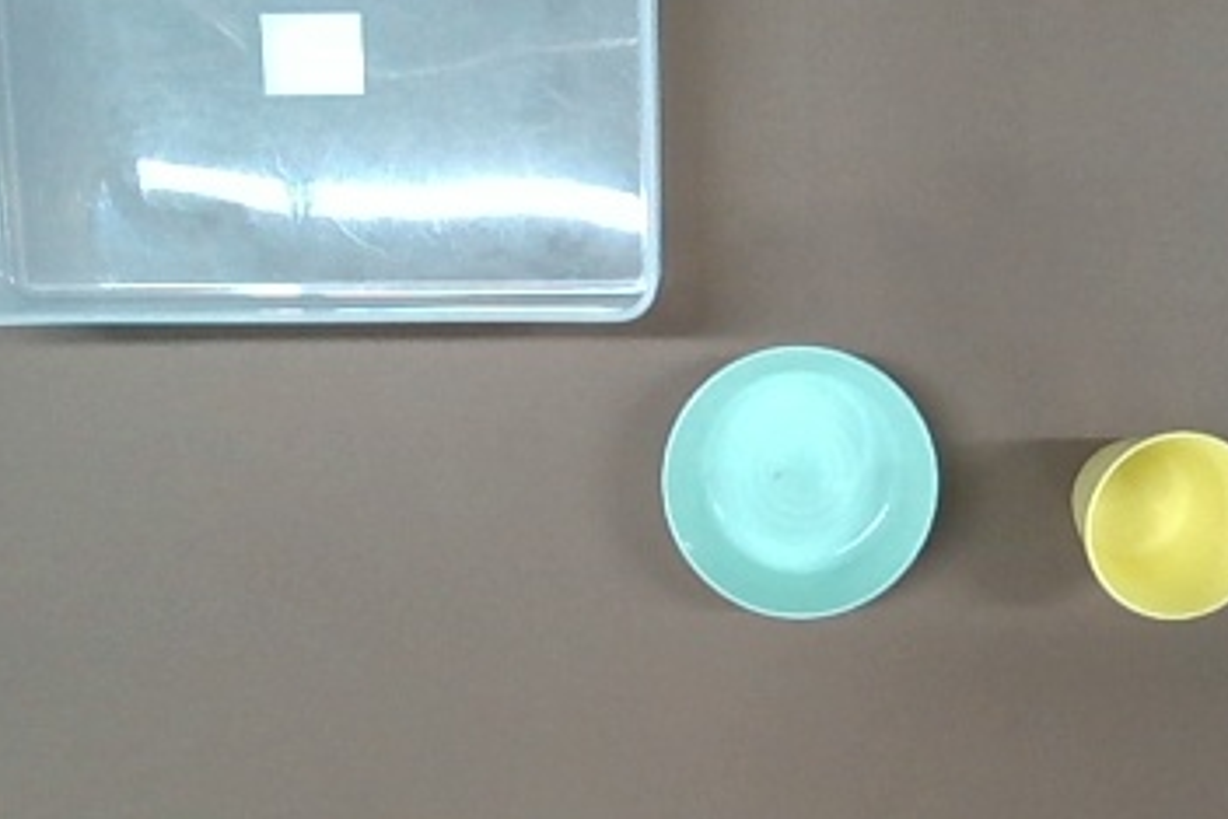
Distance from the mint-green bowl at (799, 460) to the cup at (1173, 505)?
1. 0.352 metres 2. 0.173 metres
2
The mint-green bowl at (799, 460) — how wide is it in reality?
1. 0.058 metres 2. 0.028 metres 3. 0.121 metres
3
